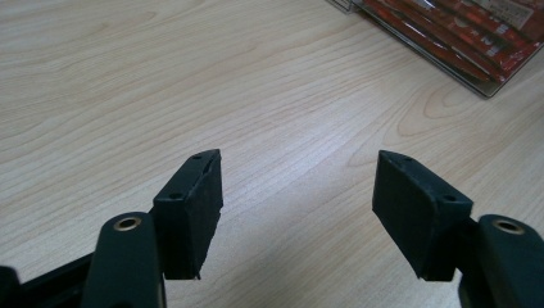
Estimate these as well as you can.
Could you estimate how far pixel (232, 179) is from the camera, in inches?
6.1 inches
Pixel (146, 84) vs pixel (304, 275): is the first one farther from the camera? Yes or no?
yes
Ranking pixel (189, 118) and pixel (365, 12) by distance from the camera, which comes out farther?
pixel (365, 12)
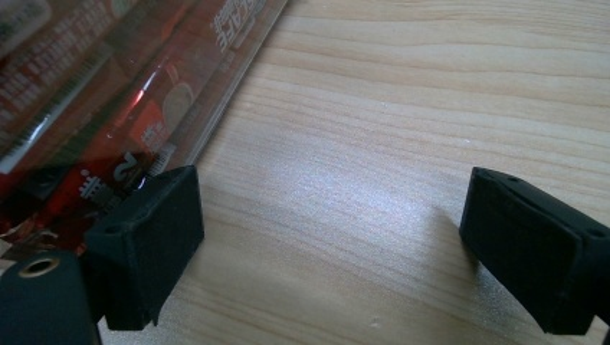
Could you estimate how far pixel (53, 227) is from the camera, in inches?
3.7 inches
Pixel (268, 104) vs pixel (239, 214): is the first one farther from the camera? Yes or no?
yes
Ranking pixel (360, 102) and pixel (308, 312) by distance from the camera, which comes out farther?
pixel (360, 102)
